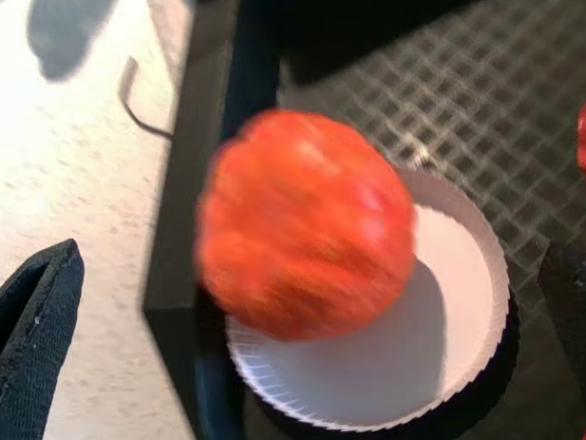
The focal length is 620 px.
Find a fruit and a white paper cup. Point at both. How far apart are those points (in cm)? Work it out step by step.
Fruit: at (306, 207), depth ≈ 19.9 cm
White paper cup: at (361, 381), depth ≈ 24.6 cm
Offset in the image plane ≈ 6.9 cm
Depth offset = 24.6 - 19.9 = 4.7 cm
Straight-line distance = √(offset in the image plane² + depth offset²) = √(6.9² + 4.7²) = 8.3 cm
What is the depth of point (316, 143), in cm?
20.4
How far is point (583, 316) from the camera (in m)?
0.102
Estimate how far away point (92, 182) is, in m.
0.358
